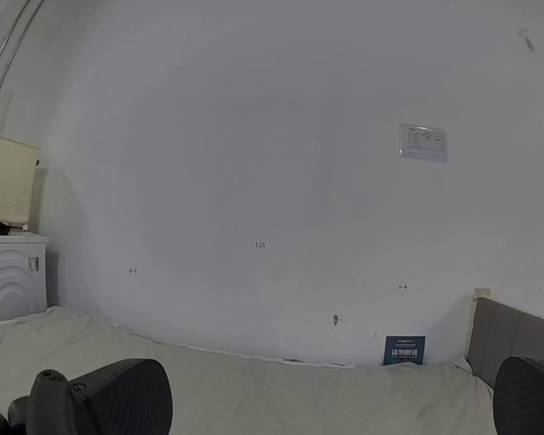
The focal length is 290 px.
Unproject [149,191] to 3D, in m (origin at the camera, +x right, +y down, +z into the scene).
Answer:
(-0.601, -0.125, 1.341)

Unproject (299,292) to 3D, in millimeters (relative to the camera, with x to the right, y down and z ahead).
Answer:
(108, 313, 1165)

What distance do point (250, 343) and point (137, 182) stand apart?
0.936 m

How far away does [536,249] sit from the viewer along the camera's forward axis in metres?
0.954

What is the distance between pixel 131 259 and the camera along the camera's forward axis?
4.380 ft

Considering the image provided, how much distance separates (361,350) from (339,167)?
2.587 ft

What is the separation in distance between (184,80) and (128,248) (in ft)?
2.867

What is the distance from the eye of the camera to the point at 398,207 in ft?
3.665

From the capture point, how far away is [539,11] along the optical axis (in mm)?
1005

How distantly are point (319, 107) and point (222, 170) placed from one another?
51.4 cm

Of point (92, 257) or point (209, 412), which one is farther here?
point (92, 257)

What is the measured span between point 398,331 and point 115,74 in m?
2.046

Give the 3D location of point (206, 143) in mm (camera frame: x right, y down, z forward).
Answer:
(-312, -339, 1299)

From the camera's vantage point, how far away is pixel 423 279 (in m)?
1.069

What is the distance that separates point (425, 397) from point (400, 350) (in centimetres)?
36.4

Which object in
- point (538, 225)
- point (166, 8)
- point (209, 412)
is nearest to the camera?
point (209, 412)

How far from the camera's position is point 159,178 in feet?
4.376

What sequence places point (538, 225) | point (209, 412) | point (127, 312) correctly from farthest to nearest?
point (127, 312) → point (538, 225) → point (209, 412)

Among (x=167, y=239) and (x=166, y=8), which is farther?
(x=166, y=8)

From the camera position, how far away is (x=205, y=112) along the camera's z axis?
1.315 metres

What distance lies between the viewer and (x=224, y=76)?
131.5 cm

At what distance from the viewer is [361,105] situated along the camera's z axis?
3.879 ft

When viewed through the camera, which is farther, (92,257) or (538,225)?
(92,257)
